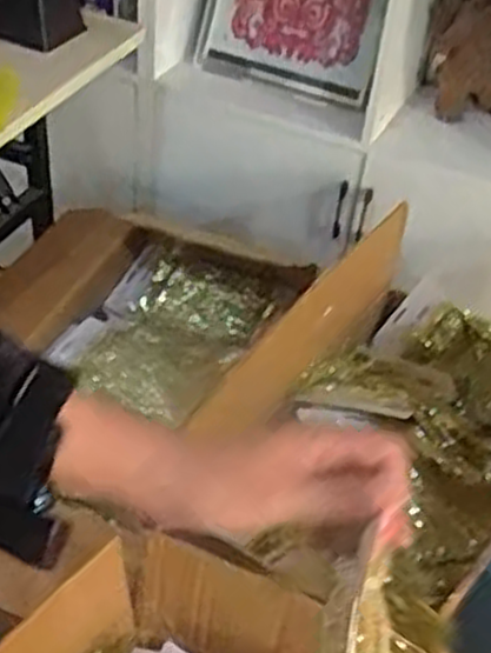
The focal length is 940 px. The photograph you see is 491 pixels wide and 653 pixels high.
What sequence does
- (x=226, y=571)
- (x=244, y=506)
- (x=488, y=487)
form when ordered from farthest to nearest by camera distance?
(x=488, y=487), (x=226, y=571), (x=244, y=506)

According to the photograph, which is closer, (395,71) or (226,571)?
(226,571)

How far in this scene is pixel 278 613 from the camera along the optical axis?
3.122 feet

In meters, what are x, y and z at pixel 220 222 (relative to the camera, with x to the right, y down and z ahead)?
(-0.049, -0.196, 1.827)

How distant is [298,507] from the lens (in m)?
0.467

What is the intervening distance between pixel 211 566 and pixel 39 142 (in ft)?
2.984

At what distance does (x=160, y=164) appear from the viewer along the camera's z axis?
1854 millimetres

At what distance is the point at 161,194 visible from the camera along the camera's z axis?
187.4 cm

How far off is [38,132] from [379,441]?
1.277 meters

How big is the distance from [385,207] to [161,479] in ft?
4.142

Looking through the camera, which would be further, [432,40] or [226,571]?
[432,40]

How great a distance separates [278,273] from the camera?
1.638 metres

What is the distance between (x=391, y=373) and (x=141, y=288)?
463 millimetres

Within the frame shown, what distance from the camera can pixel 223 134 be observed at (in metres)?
1.787

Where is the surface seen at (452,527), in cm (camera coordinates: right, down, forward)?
(28.5, 27.8, 129.6)

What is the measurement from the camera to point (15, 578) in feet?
3.757

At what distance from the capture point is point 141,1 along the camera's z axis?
1629 mm

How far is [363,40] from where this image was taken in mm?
1666

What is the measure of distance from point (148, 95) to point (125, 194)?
21.7cm

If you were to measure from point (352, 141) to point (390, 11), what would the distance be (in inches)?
8.34

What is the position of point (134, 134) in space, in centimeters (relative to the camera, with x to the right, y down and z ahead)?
(-21.5, -36.7, 183.8)

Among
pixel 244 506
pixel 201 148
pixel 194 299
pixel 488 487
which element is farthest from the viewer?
pixel 201 148

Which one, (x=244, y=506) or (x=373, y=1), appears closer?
(x=244, y=506)
